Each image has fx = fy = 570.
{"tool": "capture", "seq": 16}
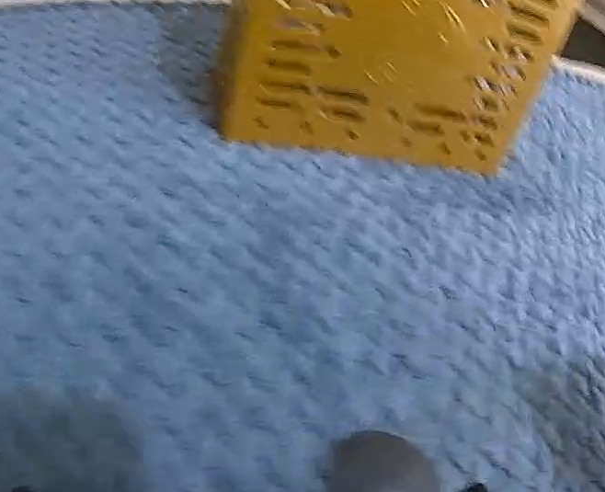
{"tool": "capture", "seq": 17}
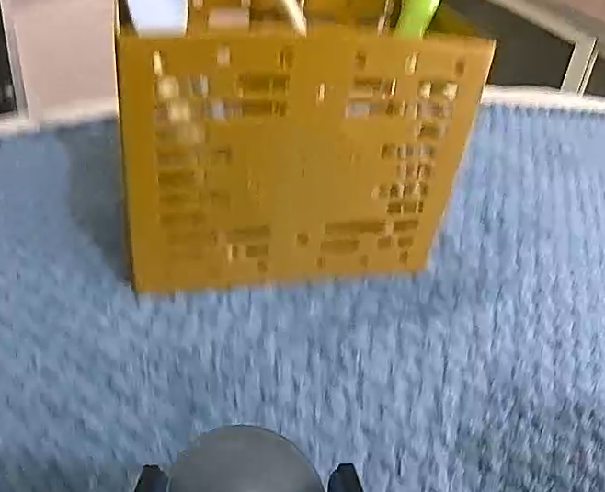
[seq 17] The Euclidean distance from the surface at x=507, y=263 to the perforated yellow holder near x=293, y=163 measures 6.2 inches.
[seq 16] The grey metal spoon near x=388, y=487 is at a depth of 6.3 inches.
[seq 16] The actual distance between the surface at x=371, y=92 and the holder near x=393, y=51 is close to 0.9 inches.
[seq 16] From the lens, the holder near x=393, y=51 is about 9.7 inches away.
